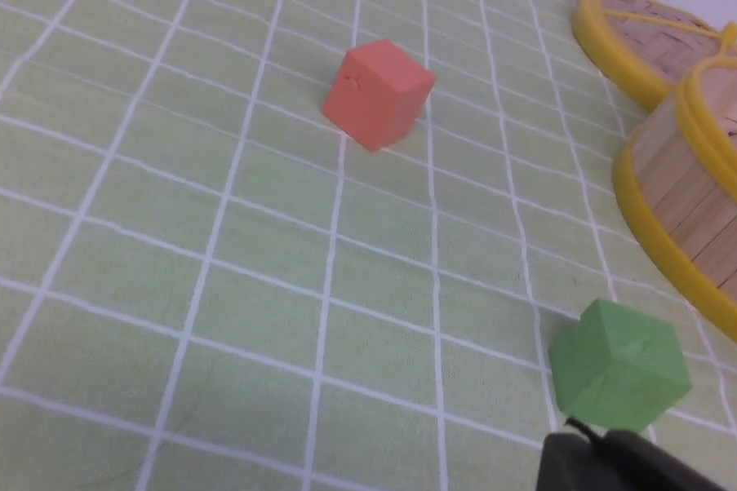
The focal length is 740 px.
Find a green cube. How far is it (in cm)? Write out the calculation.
Position in the image: (617, 357)
Edge pixels: (571, 415), (665, 321)
Span in the image = √((665 - 571)² + (415 - 321)²) = 133 px
Actual span ≈ 5.3 cm
Distance from the camera = focal length · actual span / span in the image = 740 · 5.3 / 133 = 29.5 cm
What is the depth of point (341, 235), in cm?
31.5
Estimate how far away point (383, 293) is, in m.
0.30
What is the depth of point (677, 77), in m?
0.54
